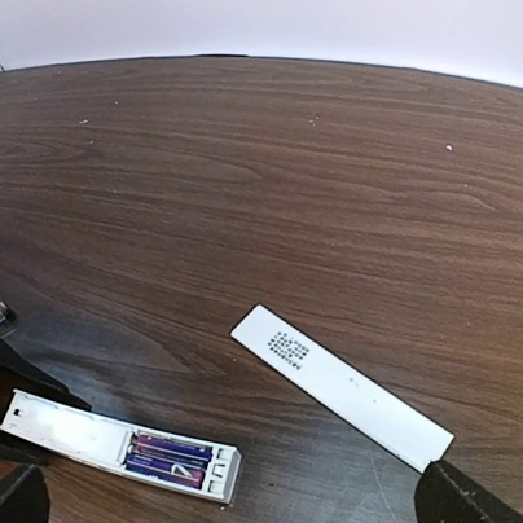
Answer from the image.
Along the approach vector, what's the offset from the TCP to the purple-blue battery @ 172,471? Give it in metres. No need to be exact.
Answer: 0.09 metres.
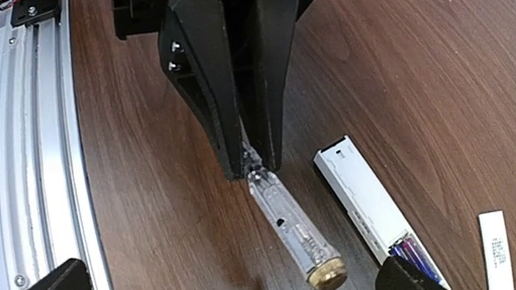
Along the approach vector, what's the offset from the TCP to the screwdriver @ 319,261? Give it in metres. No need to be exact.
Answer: 0.01 metres.
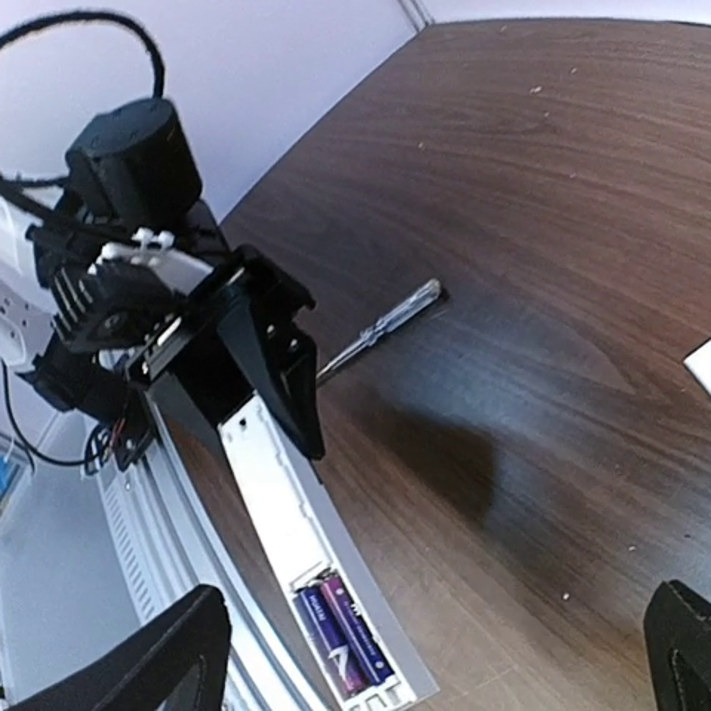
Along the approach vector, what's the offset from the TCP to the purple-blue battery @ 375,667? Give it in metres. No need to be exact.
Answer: 0.03 metres.
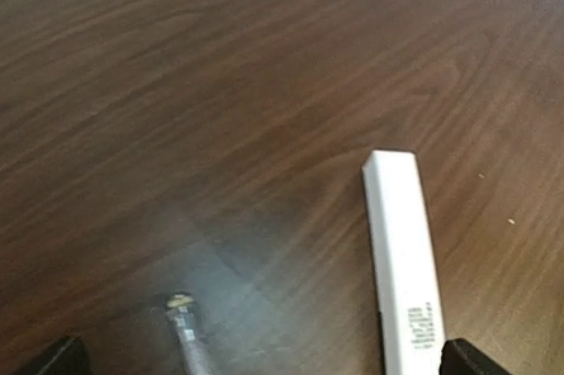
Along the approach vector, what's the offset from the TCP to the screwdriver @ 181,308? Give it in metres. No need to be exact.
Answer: 0.10 metres.
